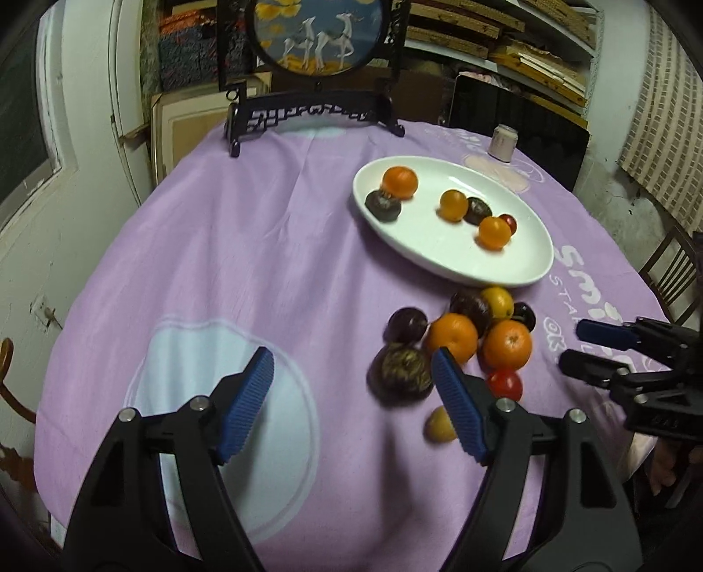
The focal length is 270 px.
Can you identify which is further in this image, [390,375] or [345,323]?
[345,323]

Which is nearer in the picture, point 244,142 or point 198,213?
point 198,213

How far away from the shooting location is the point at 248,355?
17.3 cm

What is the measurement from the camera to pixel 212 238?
0.255 m

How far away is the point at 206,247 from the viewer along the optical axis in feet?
0.801

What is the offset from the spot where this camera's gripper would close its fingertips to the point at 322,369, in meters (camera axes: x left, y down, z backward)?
(0.019, 0.025, -0.041)

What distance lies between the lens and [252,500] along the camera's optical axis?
10.6 cm

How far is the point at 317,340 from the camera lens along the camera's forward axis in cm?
18.4

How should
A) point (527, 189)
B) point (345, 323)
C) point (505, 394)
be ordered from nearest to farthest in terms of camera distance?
point (505, 394)
point (345, 323)
point (527, 189)

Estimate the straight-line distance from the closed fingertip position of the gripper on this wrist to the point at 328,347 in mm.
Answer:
55

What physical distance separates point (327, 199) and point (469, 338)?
23.0 centimetres

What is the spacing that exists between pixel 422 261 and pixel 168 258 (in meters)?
0.244

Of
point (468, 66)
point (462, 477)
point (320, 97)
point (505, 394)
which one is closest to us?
point (462, 477)

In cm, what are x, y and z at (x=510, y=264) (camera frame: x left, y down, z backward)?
(-18.0, -1.7, -26.8)

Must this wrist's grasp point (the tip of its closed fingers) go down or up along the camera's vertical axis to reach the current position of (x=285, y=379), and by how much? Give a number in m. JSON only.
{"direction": "down", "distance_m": 0.030}

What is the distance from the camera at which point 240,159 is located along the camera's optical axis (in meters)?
0.407

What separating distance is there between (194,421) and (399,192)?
0.310 meters

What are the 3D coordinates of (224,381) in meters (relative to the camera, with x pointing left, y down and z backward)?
(0.048, 0.039, -0.089)

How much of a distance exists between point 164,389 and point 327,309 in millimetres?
134

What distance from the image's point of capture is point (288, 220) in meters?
0.284

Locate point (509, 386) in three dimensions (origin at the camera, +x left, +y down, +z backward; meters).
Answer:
(-0.107, 0.073, -0.150)

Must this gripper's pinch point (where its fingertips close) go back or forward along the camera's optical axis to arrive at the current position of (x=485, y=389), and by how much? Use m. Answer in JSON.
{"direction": "back", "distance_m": 0.047}

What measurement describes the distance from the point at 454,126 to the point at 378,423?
1.341 metres

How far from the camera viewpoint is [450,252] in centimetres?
26.7

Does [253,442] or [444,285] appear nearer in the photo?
[253,442]

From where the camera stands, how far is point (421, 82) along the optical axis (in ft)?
3.270

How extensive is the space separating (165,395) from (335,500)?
125 millimetres
